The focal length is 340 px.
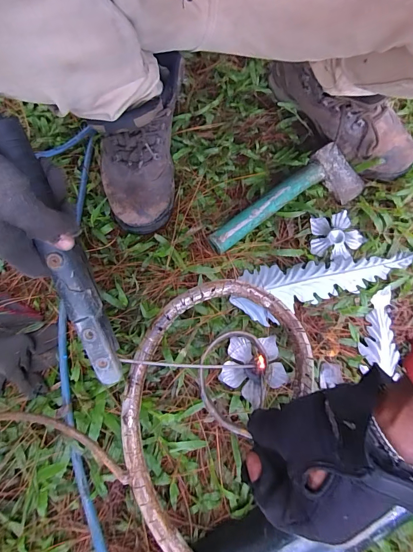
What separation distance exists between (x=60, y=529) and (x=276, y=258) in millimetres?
426

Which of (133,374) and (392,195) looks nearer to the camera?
(133,374)

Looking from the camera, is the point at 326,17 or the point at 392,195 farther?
the point at 392,195

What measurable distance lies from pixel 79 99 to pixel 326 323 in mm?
405

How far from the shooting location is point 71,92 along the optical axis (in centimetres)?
27.9

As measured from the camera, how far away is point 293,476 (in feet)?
0.843

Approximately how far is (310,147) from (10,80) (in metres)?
0.473

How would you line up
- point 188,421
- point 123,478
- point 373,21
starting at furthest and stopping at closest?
point 188,421 > point 123,478 > point 373,21

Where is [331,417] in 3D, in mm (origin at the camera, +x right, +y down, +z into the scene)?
(84, 94, 245)

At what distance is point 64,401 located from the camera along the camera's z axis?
41.4 centimetres

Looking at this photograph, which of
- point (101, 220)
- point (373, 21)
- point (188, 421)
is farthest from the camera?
point (101, 220)

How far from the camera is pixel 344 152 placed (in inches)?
20.82

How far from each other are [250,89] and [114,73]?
1.147ft

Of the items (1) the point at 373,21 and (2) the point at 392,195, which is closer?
(1) the point at 373,21

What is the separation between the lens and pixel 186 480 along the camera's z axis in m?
0.429

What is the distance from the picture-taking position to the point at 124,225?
1.588 ft

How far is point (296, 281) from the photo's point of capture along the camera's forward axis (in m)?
0.474

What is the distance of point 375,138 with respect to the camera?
0.502 m

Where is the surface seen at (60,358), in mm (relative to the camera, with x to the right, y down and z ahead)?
(-189, 105, 431)

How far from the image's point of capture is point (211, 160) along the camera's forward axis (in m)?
0.534

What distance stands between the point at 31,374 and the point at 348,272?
448 mm

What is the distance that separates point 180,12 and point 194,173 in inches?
9.04

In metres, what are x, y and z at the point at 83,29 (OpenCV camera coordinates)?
(-0.090, -0.181, 0.224)
